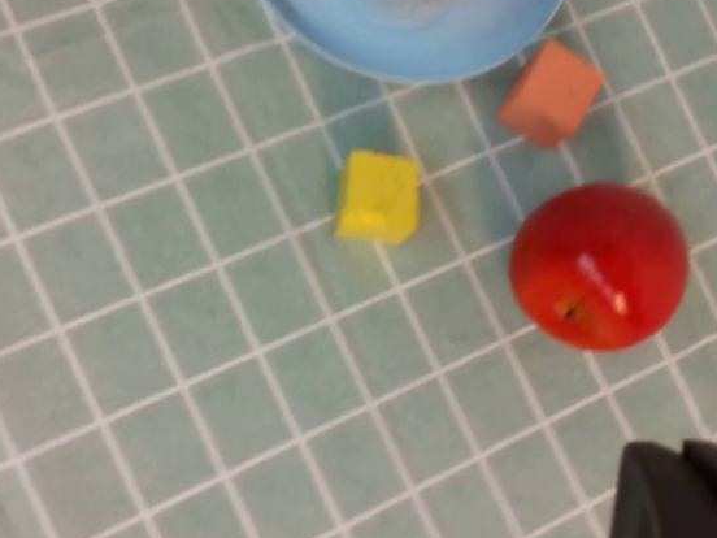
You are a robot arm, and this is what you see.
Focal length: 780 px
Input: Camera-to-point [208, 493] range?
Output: about 375 millimetres
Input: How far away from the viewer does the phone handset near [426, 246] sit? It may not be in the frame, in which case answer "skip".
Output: skip
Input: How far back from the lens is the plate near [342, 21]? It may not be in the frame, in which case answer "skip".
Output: about 412 millimetres
